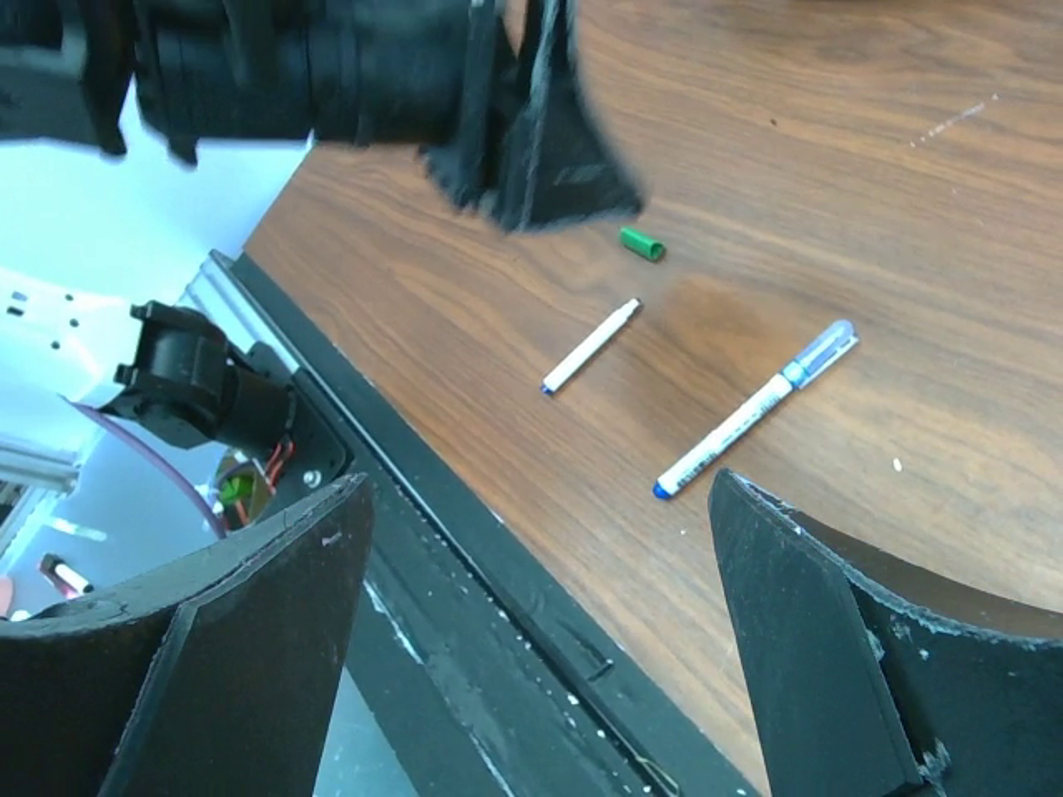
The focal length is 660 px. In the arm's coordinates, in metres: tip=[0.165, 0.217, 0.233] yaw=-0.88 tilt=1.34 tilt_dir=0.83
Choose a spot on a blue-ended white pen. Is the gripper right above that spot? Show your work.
Blue-ended white pen: at (839, 339)
Spot straight below the gripper: (774, 602)
Offset right in the image ~ 0.053 m
Offset up in the image ~ 0.126 m
Image right, in the arm's axes = (cos(yaw), sin(yaw)) = (cos(-0.88), sin(-0.88)) = (0.637, -0.771)
Image up, in the arm's axes = (-sin(yaw), cos(yaw)) = (0.771, 0.637)
Move = offset right * image right + offset up * image up = 0.053 * (0.637, -0.771) + 0.126 * (0.771, 0.637) = (0.131, 0.039) m
Target = tip + move = (0.165, 0.217) + (0.131, 0.039) = (0.296, 0.256) m
Length of the move = sqrt(0.131**2 + 0.039**2) = 0.137 m
Lined up (within 0.02 m)? 0.137 >= 0.02, so no
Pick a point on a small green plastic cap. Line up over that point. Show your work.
Small green plastic cap: at (648, 248)
Spot straight below the gripper: (774, 602)
Offset right in the image ~ -0.044 m
Offset up in the image ~ 0.220 m
Image right, in the arm's axes = (cos(yaw), sin(yaw)) = (cos(-0.88), sin(-0.88)) = (0.637, -0.771)
Image up, in the arm's axes = (-sin(yaw), cos(yaw)) = (0.771, 0.637)
Move = offset right * image right + offset up * image up = -0.044 * (0.637, -0.771) + 0.220 * (0.771, 0.637) = (0.142, 0.174) m
Target = tip + move = (0.165, 0.217) + (0.142, 0.174) = (0.307, 0.391) m
Length of the move = sqrt(0.142**2 + 0.174**2) = 0.225 m
Lined up before moving (within 0.02 m)? 0.225 >= 0.02, so no
